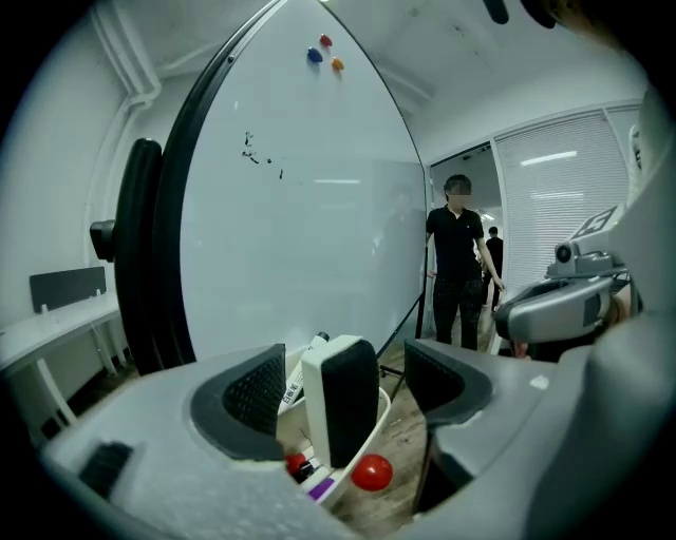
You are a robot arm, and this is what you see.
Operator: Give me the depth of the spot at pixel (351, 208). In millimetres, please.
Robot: 226 mm
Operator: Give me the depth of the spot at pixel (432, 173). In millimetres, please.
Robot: 1814 mm
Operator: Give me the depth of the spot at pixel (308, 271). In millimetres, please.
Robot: 167 mm
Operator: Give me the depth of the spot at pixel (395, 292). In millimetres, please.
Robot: 453 mm
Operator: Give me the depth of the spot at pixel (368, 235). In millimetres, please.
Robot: 279 mm
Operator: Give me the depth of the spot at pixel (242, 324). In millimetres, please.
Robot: 110 mm
